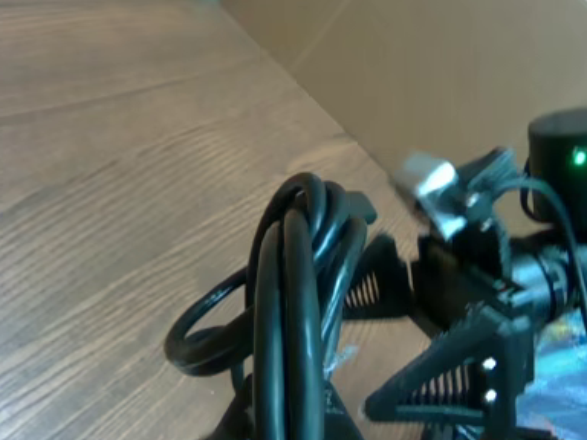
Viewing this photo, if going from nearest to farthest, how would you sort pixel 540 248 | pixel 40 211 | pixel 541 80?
pixel 540 248
pixel 40 211
pixel 541 80

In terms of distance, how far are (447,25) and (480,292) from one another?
2.219 feet

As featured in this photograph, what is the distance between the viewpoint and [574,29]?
2.444 ft

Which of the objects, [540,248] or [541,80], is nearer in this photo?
[540,248]

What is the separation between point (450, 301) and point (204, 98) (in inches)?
22.19

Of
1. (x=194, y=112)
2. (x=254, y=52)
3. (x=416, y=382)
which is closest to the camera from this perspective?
(x=416, y=382)

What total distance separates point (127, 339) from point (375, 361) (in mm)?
318

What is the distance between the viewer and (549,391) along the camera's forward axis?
3.339 ft

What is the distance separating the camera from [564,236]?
0.301m

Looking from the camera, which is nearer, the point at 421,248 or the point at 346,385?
the point at 421,248

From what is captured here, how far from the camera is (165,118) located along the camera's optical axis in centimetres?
67.6

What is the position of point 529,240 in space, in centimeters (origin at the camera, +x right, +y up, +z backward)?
(15.2, -1.3, -31.6)

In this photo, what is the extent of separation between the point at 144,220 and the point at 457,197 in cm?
37.8

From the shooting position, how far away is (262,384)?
0.248 ft

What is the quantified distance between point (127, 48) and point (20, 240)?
38.2 centimetres

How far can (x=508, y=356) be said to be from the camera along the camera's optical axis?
9.51 inches

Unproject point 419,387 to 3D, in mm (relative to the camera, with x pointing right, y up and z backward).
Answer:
(64, -85, -250)

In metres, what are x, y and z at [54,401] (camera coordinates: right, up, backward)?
(-0.187, -0.142, -0.386)

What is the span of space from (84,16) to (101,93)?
0.162m

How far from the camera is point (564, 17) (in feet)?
2.440

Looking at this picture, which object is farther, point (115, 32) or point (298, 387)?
point (115, 32)

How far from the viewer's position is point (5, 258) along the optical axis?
0.430 metres

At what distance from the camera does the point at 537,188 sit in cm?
29.4
